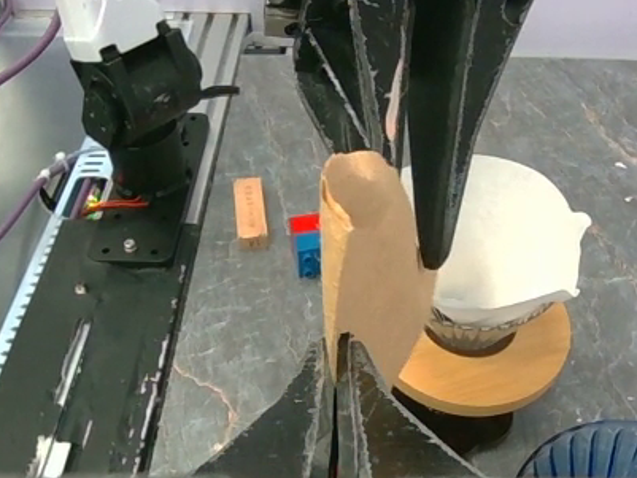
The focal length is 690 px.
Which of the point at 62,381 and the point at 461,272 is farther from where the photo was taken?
the point at 62,381

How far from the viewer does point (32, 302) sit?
538mm

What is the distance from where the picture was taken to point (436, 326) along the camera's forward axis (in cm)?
37.2

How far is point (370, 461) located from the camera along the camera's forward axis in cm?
8.2

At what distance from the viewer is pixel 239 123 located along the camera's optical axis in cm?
69.9

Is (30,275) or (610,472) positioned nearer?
(610,472)

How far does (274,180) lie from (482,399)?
13.08 inches

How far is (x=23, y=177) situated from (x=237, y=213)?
214 millimetres

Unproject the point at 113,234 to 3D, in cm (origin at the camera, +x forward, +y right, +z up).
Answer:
(58.0, -17.0, 0.3)

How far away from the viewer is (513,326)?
0.352 meters

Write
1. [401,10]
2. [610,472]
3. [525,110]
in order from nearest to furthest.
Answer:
[401,10]
[610,472]
[525,110]

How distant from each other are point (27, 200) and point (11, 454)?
24.6 centimetres

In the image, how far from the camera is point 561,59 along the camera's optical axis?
0.766m

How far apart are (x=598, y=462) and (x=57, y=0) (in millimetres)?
446

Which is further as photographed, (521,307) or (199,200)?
(199,200)

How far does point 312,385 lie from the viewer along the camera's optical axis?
11.2 cm

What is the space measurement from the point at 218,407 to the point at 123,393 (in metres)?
0.069

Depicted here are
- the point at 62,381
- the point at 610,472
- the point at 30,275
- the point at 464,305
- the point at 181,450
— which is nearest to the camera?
the point at 610,472

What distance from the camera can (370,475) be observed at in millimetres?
77

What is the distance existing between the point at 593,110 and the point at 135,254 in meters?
0.473

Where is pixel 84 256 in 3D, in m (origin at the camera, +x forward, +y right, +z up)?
(0.571, -0.191, -0.015)

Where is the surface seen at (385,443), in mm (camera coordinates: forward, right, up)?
(87, 9, -26)

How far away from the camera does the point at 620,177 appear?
62.9 cm
